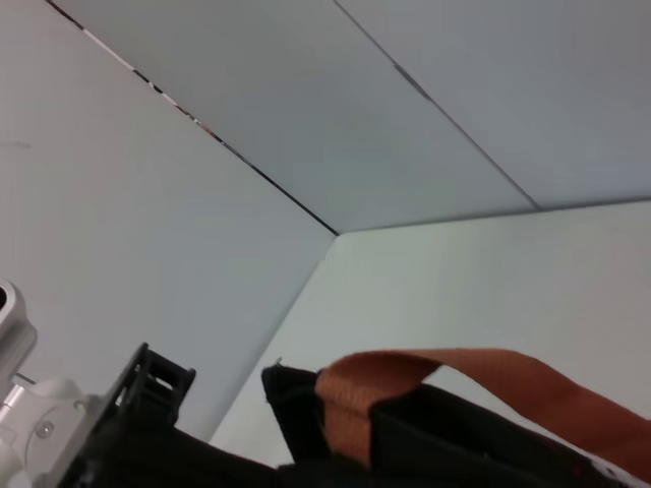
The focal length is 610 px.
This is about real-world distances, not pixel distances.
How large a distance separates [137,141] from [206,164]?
101 mm

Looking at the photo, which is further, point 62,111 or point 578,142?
point 62,111

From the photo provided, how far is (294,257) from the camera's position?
0.972m

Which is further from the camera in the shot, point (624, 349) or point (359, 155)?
point (359, 155)

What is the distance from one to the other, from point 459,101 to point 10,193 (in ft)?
1.896

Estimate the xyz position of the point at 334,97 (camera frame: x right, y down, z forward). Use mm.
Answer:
(2, -160, 666)

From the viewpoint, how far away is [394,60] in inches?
22.14

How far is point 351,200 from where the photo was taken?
852 mm

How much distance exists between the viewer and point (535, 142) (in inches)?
21.41

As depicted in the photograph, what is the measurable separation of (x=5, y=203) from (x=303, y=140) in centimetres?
38.6

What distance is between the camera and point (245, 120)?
2.685ft

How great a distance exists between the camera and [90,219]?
2.740ft

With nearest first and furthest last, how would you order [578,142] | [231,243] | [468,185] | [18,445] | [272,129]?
[18,445]
[578,142]
[468,185]
[272,129]
[231,243]

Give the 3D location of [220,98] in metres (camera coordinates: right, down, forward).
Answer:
(-0.146, -0.192, 0.807)

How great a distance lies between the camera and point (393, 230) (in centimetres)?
84.1

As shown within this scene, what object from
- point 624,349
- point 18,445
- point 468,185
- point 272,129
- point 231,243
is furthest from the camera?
point 231,243

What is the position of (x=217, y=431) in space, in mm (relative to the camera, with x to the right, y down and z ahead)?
(-164, 265, 879)

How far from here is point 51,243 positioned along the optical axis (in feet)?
2.669

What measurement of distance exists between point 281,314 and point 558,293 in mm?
514

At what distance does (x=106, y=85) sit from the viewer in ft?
2.775

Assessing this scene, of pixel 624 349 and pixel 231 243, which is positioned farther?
pixel 231 243

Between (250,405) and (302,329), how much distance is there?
124mm

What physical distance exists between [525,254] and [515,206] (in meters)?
0.073
